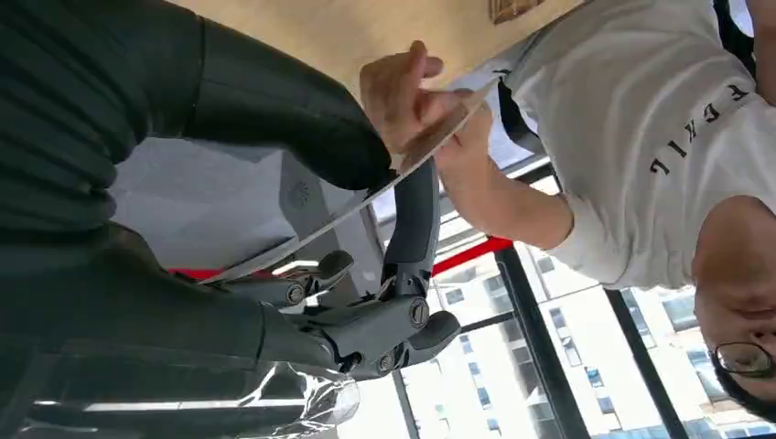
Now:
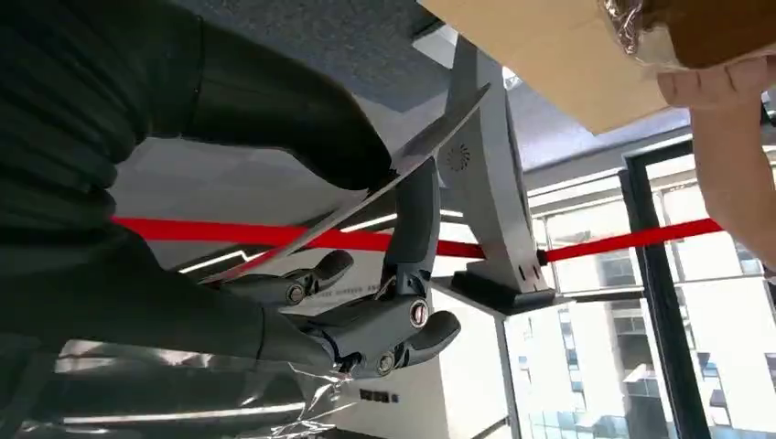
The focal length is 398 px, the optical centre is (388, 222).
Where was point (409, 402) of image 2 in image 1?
out of view
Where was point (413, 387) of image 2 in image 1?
out of view
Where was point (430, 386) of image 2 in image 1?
out of view
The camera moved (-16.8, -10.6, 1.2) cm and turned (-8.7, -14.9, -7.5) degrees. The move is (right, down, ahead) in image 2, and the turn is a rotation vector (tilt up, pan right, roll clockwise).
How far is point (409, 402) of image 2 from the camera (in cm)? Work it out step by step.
Match in image 1: out of view, so can't triangulate
Depth by eye ≈ 331.9 cm
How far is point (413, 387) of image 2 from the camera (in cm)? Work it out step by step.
Match in image 1: out of view, so can't triangulate
Depth by eye ≈ 331.4 cm
